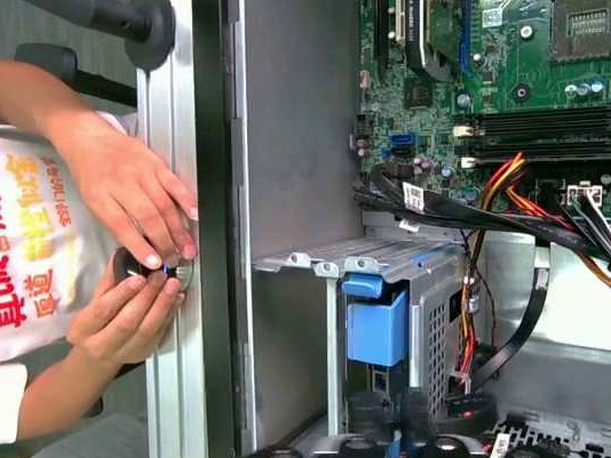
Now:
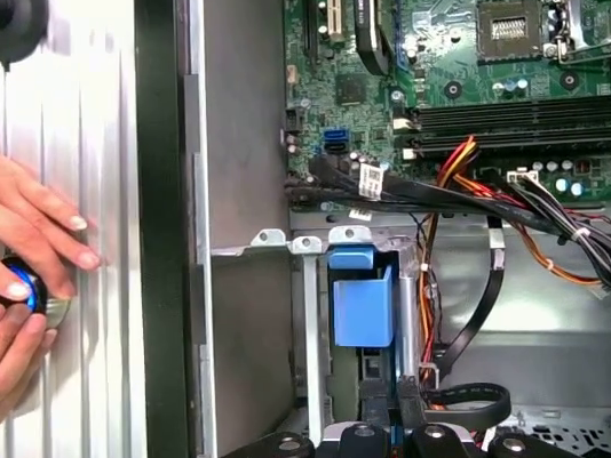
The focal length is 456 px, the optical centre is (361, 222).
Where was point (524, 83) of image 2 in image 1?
[599, 86]
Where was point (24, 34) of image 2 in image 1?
[158, 46]
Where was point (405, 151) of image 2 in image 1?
[463, 160]
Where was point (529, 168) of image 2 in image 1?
[594, 181]
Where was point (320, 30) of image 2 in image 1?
[390, 35]
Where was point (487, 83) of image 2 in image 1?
[560, 86]
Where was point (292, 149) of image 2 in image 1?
[361, 152]
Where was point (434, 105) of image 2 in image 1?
[500, 110]
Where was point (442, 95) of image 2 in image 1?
[509, 99]
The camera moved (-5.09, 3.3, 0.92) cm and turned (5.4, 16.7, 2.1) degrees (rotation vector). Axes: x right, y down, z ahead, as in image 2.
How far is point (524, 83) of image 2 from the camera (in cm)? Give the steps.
In image 1: (599, 86)
Lens distortion: small
Without the rotation = (599, 86) rotated by (-5.4, -16.7, -2.1) degrees = (442, 137)
Parallax in x = 442 - 524 = -82 px
Pixels from centre = 442 - 361 = 81 px
Depth = (focal length * move right - pixels from centre * move ahead) / parallax = (456 * (-5.09) - 81 * 0.92) / (-82) = (-2321.04 - 74.52) / (-82) = -2395.56 / (-82) = 29.2 cm
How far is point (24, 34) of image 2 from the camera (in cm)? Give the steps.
In image 1: (158, 46)
Lens distortion: small
Without the rotation = (158, 46) rotated by (-5.4, -16.7, -2.1) degrees = (-27, 75)
Parallax in x = -27 - 24 = -51 px
Pixels from centre = -27 - 361 = -388 px
Depth = (focal length * move right - pixels from centre * move ahead) / parallax = (456 * (-5.09) - (-388) * 0.92) / (-51) = (-2321.04 - (-356.96)) / (-51) = -1964.08 / (-51) = 38.5 cm
